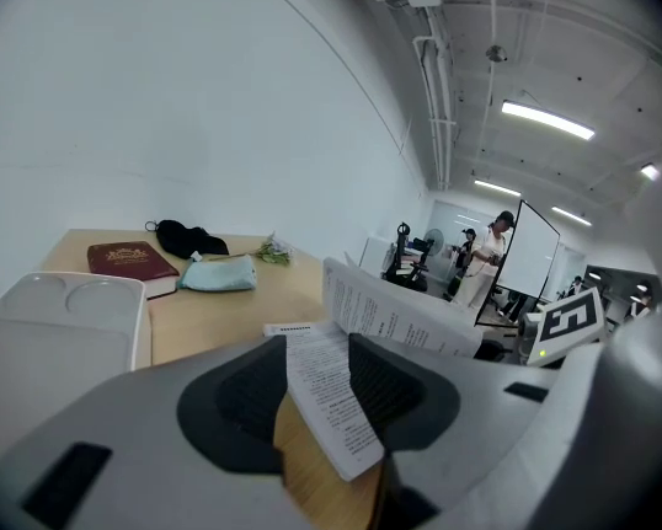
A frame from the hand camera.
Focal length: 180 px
closest to lens, the spot at pixel [336, 315] or the flat page at [314, 368]:
the flat page at [314, 368]
the spot at pixel [409, 354] distance from lens:
7.7 centimetres
range the flat page at [314, 368] to the spot at pixel [273, 170]:
100.2 centimetres
the spot at pixel [323, 207] depth value:
143.4 centimetres
the spot at pixel [273, 170] depth estimate:
92.8 centimetres
farther from viewpoint the spot at pixel [484, 203] vs the spot at pixel [240, 113]:
the spot at pixel [484, 203]
the spot at pixel [484, 267] to the spot at pixel [409, 354] straight line:
255.6 centimetres
lens-to-spot at pixel [484, 267] distance:
190.4 centimetres
